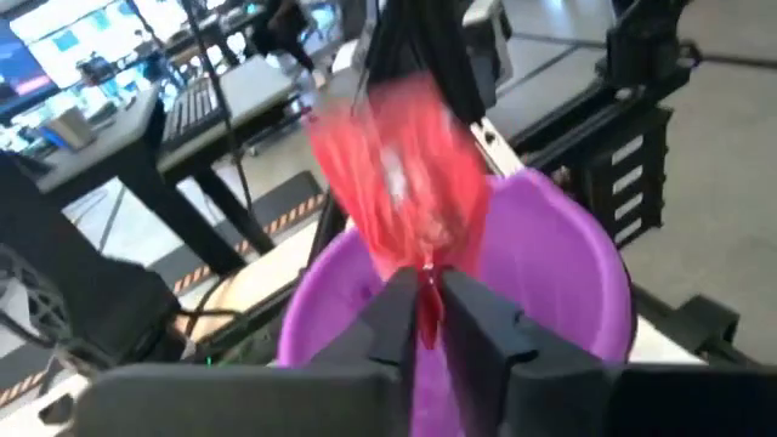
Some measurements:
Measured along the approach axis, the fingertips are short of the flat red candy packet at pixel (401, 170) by 0.020 meters.
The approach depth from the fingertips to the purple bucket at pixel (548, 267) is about 0.101 meters.
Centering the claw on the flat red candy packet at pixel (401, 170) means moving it 0.007 meters to the left and 0.030 meters up.
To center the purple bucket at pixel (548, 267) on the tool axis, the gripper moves 0.077 meters to the right and 0.043 meters down.
